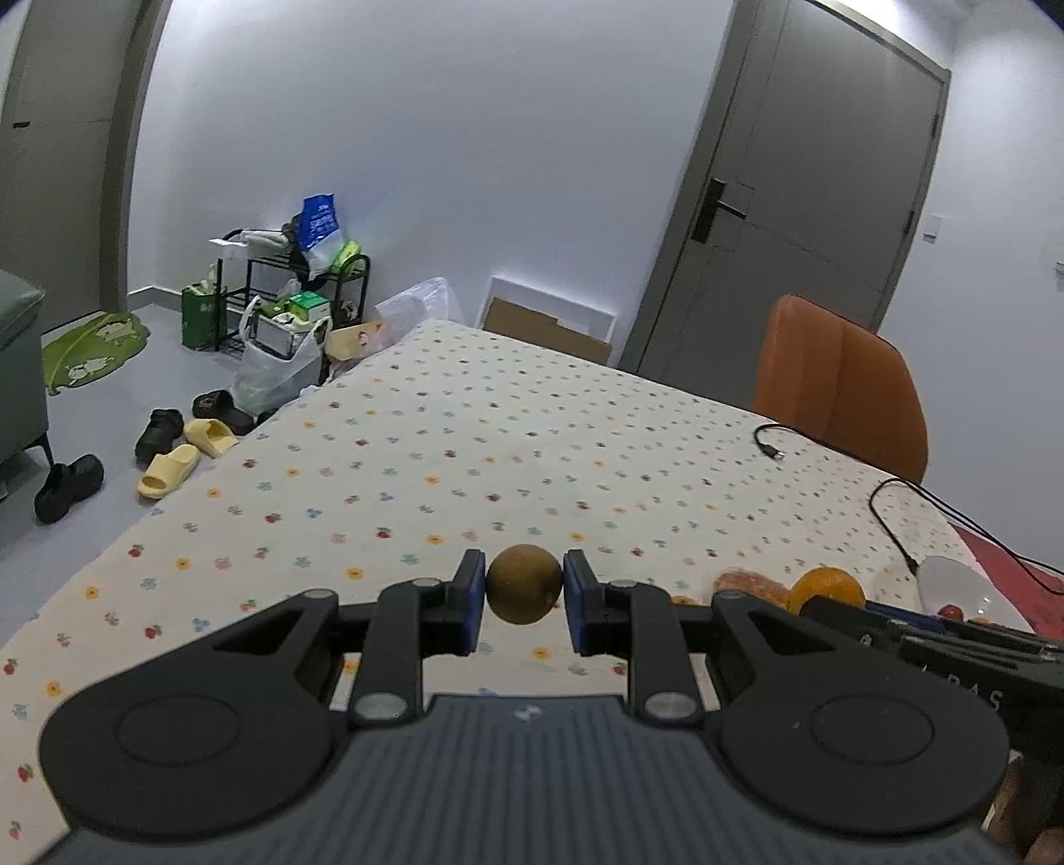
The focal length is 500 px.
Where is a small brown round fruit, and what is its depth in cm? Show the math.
Location: (524, 584)
Endpoints: (524, 544), (524, 625)
Size in pixels = 625 - 544 = 81 px
True size ≈ 2.4 cm
Distance = focal length * true size / size in pixels = 500 * 2.4 / 81 = 14.8 cm
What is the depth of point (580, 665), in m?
0.202
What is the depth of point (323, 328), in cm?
154.1
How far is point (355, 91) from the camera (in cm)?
144.8
